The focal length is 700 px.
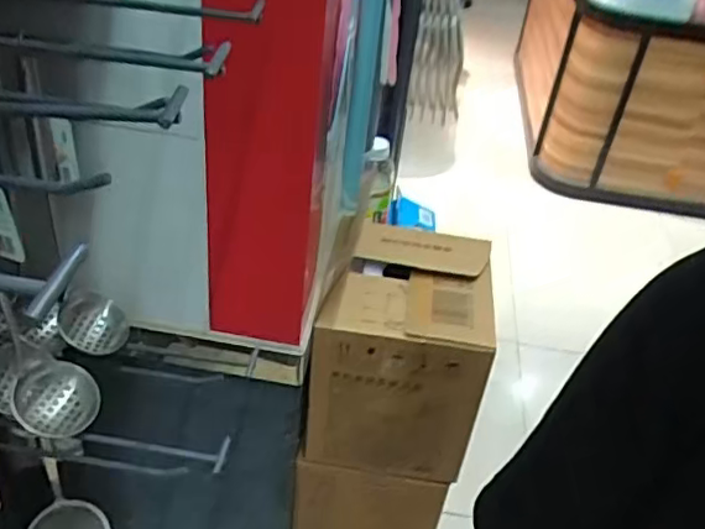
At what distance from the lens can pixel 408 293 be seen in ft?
3.167

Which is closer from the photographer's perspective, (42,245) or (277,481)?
(42,245)

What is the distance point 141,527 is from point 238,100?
2.407 ft

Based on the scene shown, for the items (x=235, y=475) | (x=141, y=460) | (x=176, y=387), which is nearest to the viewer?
(x=176, y=387)

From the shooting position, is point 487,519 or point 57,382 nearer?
point 487,519

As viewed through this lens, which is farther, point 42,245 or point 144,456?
point 144,456

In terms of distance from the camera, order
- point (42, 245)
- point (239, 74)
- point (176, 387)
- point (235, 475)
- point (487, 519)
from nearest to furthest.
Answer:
1. point (487, 519)
2. point (239, 74)
3. point (42, 245)
4. point (176, 387)
5. point (235, 475)

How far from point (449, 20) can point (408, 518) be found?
1.475m

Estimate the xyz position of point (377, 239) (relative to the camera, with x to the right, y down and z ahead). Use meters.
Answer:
(0.038, -0.038, 1.042)

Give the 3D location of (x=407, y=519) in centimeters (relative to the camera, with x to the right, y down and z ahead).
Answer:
(8.8, 41.0, 111.9)

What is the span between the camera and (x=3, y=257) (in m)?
0.515

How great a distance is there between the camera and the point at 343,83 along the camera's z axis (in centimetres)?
78.5

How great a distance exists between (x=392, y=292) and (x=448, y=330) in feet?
0.351

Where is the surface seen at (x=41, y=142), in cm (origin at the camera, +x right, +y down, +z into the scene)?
(-23.3, -9.1, 52.2)

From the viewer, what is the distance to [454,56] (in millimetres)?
2045

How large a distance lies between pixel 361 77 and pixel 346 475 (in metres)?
0.580

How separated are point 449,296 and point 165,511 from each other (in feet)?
1.760

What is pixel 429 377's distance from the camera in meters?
0.898

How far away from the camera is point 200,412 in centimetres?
87.2

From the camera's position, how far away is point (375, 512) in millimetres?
1106

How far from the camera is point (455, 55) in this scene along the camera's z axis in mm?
2036

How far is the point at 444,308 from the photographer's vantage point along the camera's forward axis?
934 millimetres

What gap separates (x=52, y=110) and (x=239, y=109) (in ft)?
0.623
